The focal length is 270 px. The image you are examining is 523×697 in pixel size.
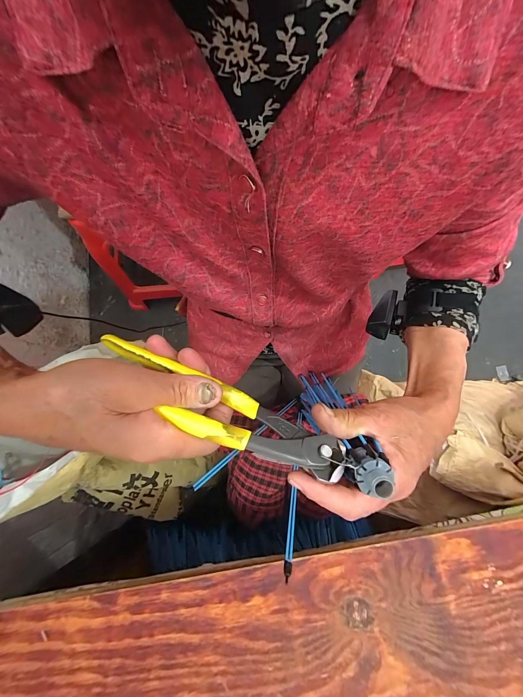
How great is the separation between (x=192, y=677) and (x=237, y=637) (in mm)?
57

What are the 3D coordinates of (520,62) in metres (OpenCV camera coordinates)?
(0.129, -0.142, 0.132)

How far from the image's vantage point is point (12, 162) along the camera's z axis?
0.549 feet

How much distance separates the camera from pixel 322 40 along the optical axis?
0.380ft

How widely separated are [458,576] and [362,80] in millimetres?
428

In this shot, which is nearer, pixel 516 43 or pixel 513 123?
pixel 516 43

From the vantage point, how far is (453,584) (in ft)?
0.926

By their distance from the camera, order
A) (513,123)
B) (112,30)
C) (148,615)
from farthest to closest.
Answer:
(148,615), (513,123), (112,30)

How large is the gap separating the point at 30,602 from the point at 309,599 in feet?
1.010

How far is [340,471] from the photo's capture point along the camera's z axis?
0.185 metres

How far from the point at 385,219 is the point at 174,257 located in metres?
0.177

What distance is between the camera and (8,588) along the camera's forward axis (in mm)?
682

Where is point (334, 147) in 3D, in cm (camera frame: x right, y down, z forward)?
(4.2, -11.7, 15.5)

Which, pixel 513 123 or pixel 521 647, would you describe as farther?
pixel 521 647

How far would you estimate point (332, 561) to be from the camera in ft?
0.947

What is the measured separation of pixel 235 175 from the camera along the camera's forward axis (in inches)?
6.39

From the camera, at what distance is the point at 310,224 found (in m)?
0.194

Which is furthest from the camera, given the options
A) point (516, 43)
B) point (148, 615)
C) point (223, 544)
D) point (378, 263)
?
point (223, 544)

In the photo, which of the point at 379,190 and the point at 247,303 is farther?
the point at 247,303

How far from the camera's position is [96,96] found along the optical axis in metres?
0.144

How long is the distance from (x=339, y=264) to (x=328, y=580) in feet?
1.089

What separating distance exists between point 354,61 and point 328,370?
0.448 m

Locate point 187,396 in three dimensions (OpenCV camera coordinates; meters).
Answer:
(-0.049, 0.032, 0.178)
